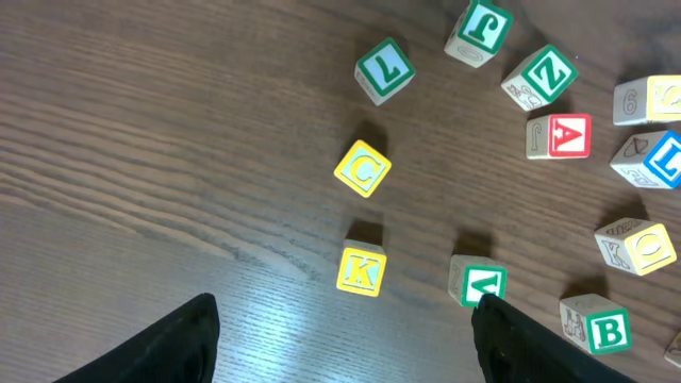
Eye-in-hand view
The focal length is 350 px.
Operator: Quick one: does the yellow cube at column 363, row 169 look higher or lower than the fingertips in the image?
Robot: higher
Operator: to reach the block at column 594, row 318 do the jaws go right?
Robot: yes
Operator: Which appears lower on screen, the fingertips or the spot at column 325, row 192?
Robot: the fingertips
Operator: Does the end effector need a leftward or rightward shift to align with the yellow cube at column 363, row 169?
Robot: right
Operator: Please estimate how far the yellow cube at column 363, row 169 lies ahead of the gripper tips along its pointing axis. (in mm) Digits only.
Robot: 147
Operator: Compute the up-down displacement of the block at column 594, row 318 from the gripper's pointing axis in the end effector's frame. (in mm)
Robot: down by 115
